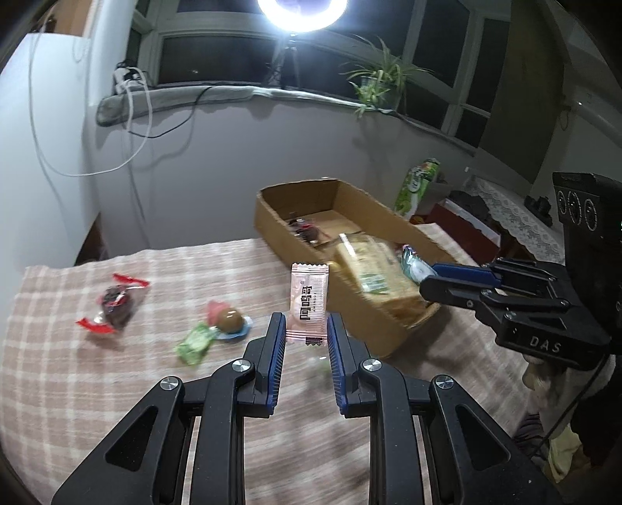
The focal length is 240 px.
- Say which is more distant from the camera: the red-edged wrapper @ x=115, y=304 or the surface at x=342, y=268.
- the surface at x=342, y=268
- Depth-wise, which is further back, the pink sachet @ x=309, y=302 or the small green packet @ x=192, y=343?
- the small green packet
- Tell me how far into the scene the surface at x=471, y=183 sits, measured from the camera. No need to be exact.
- around 1032 millimeters
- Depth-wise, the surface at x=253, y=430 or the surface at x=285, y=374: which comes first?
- the surface at x=253, y=430
